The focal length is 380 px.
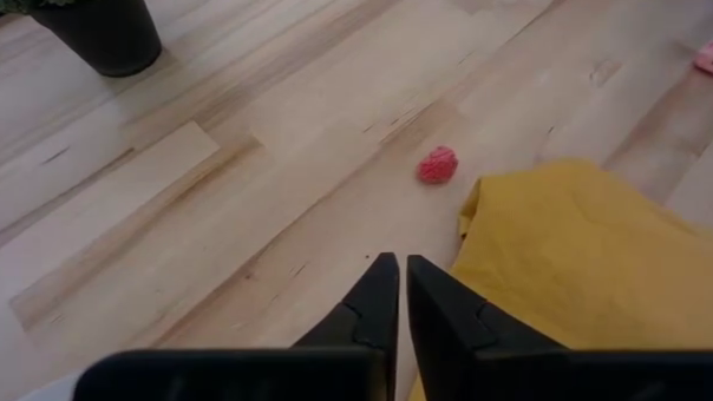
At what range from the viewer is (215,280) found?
26.2 centimetres

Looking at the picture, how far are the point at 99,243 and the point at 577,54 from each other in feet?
1.418

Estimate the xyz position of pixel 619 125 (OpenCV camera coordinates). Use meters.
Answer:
(0.219, -0.063, 0.312)

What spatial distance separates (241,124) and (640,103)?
13.47 inches

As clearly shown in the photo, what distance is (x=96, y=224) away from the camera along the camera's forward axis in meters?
0.285

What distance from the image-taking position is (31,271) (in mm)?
270

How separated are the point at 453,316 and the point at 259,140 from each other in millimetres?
274

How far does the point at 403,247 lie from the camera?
26.8 cm

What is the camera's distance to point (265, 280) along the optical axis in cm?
26.1

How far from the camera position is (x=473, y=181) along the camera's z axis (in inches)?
11.45

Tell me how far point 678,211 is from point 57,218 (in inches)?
18.17

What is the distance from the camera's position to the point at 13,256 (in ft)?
0.903

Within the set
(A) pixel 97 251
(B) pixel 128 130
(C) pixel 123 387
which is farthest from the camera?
(B) pixel 128 130

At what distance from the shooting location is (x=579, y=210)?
0.770ft

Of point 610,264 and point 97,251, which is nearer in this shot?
point 610,264

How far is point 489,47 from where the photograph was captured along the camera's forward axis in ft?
1.171

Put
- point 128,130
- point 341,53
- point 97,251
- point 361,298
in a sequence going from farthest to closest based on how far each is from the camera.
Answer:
point 341,53, point 128,130, point 97,251, point 361,298

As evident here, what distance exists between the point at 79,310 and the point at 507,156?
326 mm

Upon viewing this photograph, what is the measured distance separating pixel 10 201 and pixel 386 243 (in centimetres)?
28.9

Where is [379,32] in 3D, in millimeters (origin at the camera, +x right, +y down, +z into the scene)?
(22, -162, 370)

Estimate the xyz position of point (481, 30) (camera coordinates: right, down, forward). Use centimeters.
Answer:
(12.1, -16.5, 36.9)

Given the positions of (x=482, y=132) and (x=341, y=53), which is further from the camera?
(x=341, y=53)
